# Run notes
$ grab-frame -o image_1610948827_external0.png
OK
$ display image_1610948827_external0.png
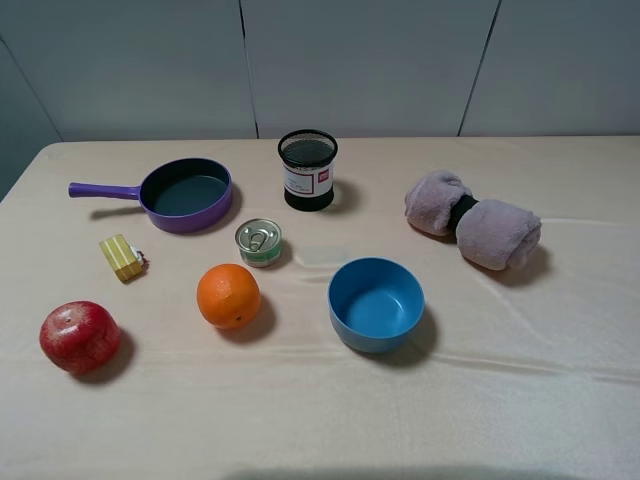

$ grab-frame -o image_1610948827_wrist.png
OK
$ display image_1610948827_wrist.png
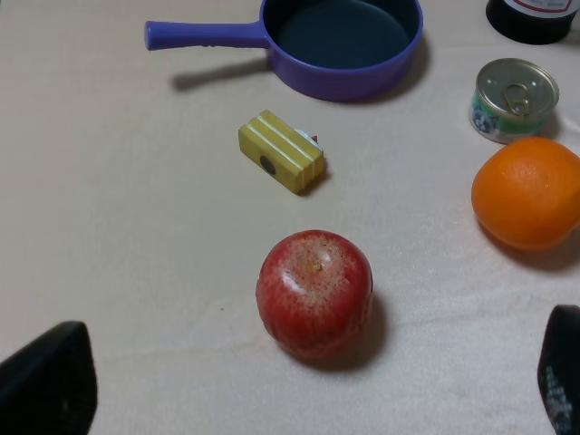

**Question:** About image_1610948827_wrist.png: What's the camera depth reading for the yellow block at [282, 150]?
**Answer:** around 420 mm

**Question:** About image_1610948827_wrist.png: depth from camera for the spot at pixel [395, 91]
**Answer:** around 487 mm

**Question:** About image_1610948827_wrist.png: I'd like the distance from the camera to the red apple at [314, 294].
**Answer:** around 312 mm

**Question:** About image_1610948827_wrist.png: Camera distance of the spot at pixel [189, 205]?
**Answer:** around 424 mm

